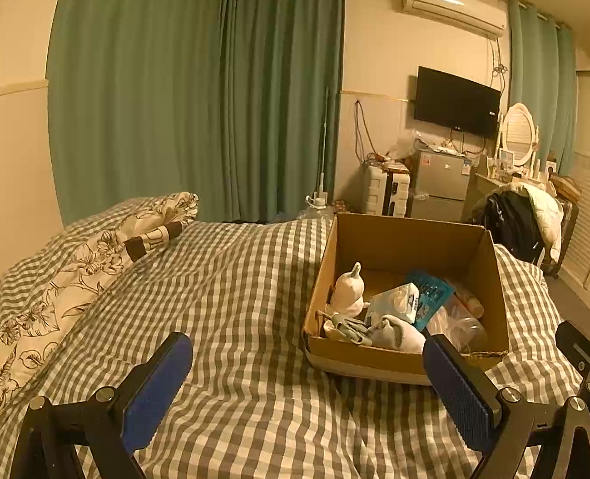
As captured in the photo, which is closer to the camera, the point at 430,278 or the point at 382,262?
the point at 430,278

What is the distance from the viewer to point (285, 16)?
1.668 metres

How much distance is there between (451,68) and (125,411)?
7.865 feet

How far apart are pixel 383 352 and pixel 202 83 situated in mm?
1946

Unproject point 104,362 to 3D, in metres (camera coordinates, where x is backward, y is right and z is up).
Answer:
(-0.312, -0.283, -0.174)

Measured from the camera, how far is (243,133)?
2080 millimetres

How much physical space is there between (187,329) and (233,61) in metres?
2.141

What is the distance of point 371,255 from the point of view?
1.315 ft

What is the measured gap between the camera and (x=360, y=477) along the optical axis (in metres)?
0.186

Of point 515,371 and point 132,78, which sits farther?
point 132,78

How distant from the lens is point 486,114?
163.3 cm

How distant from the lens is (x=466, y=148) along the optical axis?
71.37 inches

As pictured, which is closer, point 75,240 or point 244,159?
point 75,240

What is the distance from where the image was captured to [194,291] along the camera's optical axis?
426 millimetres

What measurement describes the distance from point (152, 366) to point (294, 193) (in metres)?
2.204

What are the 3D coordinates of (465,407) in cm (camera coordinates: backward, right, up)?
(-6.5, 5.5, -5.4)

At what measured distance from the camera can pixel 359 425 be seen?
0.820 ft
